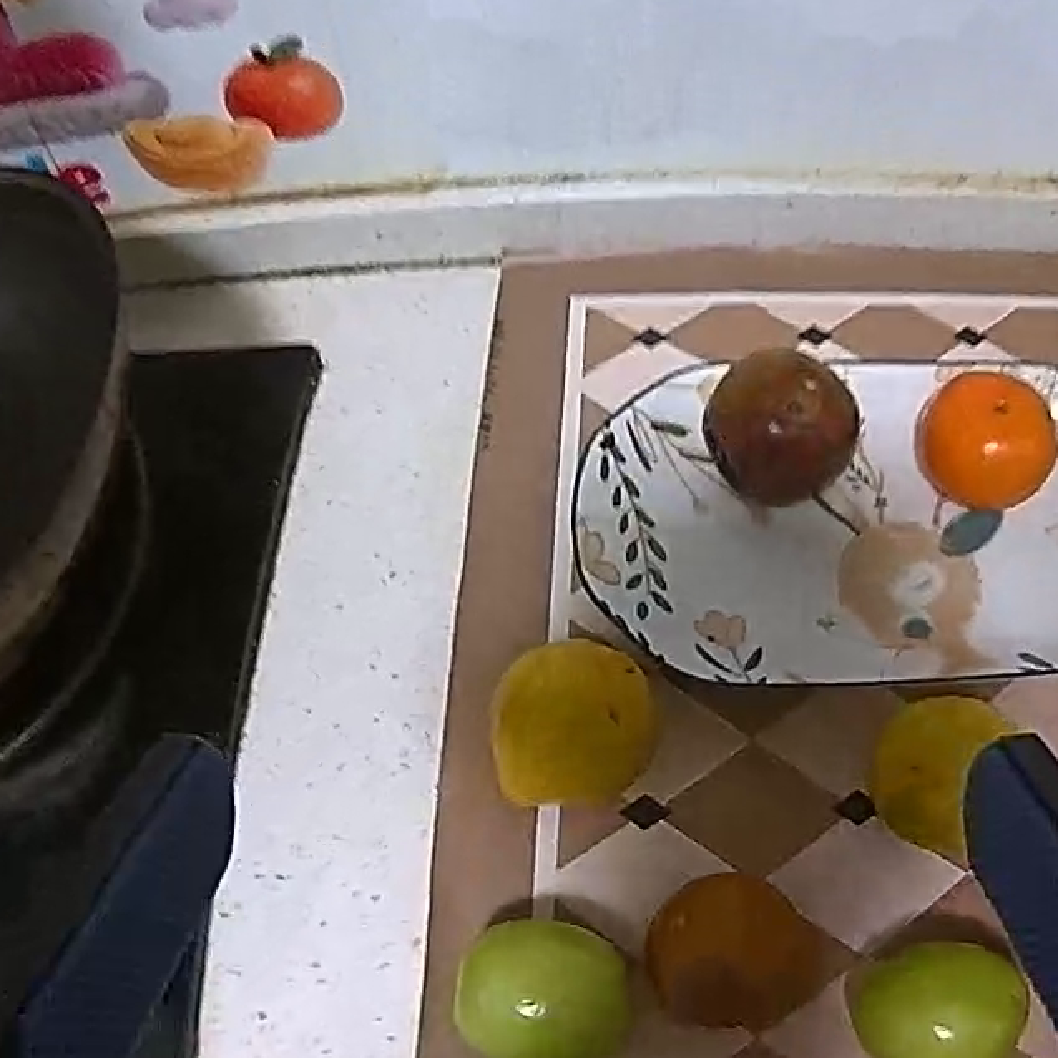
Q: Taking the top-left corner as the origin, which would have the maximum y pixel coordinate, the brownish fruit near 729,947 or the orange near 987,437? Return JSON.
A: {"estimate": "the brownish fruit"}
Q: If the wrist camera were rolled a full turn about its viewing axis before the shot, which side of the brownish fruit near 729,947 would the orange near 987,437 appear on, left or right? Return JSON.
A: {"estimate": "right"}
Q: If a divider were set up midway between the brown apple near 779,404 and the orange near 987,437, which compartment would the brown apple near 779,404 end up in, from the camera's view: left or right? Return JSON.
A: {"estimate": "left"}
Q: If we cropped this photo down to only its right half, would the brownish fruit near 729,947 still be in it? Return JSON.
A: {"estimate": "yes"}
